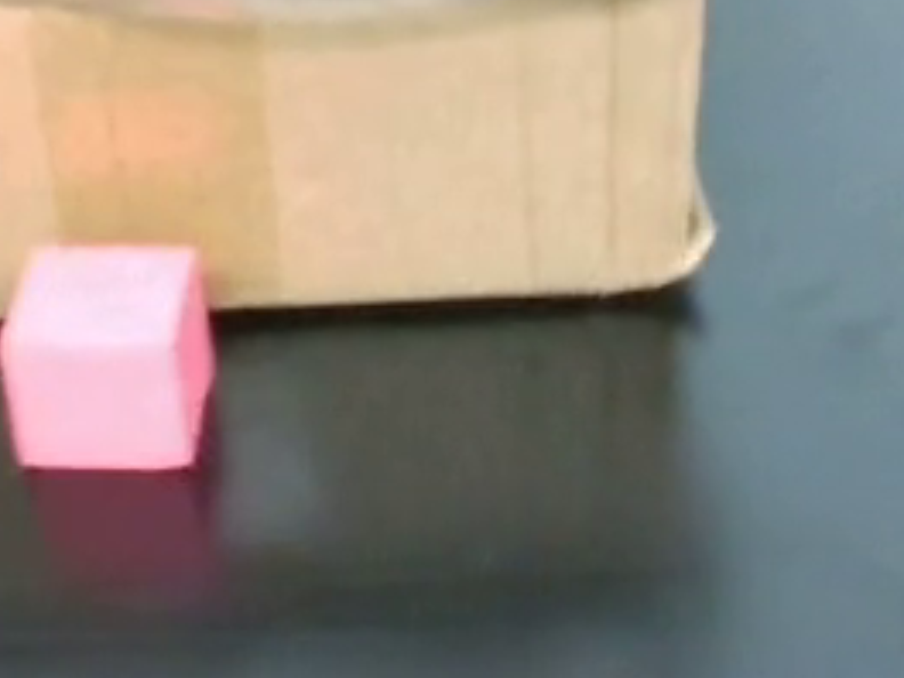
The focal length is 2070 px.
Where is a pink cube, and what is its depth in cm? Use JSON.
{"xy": [111, 333], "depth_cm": 44.3}
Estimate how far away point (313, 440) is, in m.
0.464
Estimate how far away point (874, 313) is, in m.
0.495
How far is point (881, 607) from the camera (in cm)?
41.6
